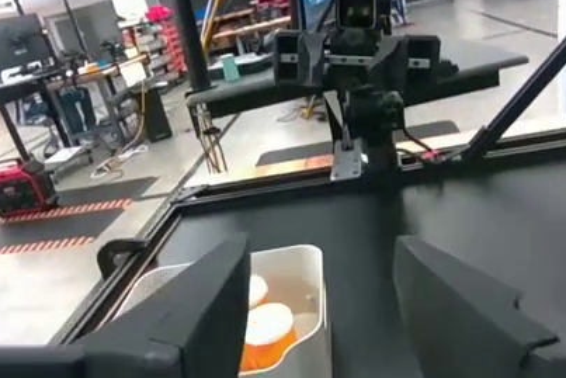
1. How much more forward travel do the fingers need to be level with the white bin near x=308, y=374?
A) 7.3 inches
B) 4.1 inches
A
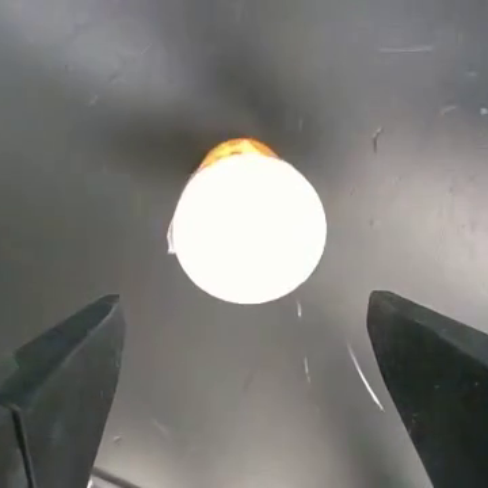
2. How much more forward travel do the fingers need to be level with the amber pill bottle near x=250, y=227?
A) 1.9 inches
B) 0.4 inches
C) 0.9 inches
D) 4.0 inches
C
